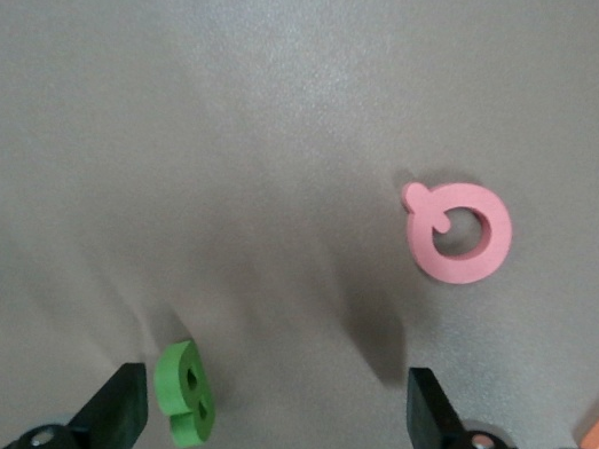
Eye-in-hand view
(1) What's the camera depth reading for the green letter seen at (188, 392)?
Solution: 14.6 cm
(2) How far is pixel (385, 194) from me, looking through this camera?
Solution: 15.1 cm
(3) Work out how far pixel (370, 306) is from the camera's viewpoint.
Solution: 15.7 cm
(4) Is the gap between the camera and pixel (100, 5) smaller than 20 cm?
Solution: Yes
(5) Estimate how far from the lens pixel (267, 430) is.
Solution: 16.4 cm
(6) Find the real distance, not the image one, between pixel (385, 194) and the green letter seen at (188, 392).
Solution: 9.3 cm
(7) Pixel (222, 78) is how far from the camera?
Solution: 14.9 cm
(8) Let me know the depth of pixel (441, 111).
Solution: 14.8 cm
